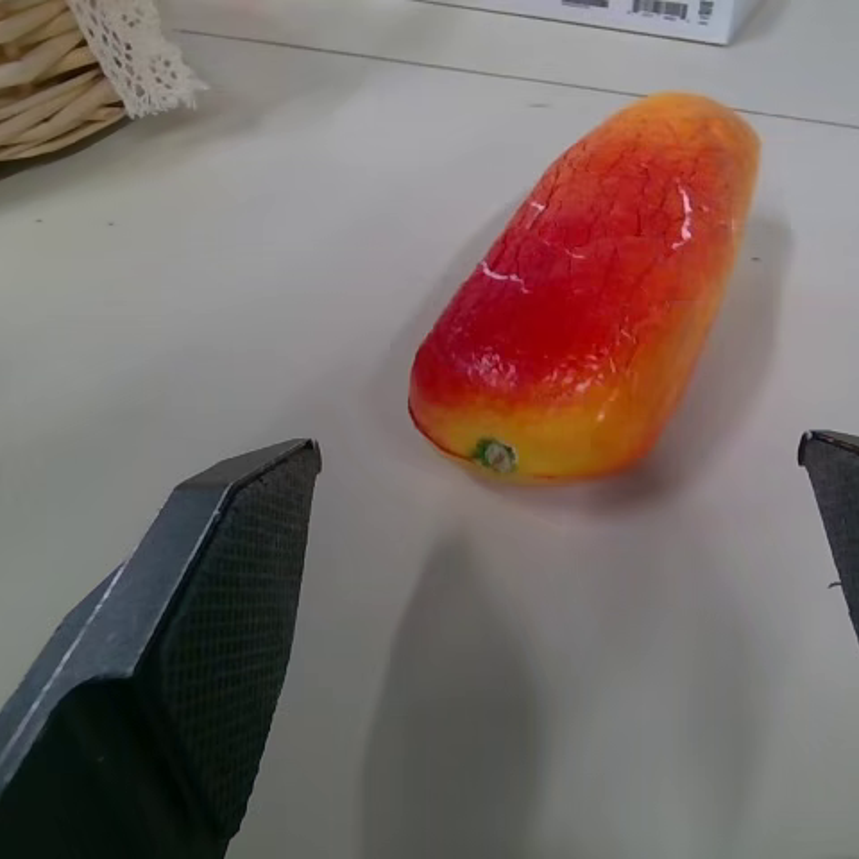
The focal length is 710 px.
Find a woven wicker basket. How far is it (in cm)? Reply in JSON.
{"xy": [22, 90], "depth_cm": 20.7}
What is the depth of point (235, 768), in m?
0.07
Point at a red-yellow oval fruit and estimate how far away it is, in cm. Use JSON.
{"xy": [553, 367], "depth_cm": 12.6}
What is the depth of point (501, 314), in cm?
13.4
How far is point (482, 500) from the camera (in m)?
0.13
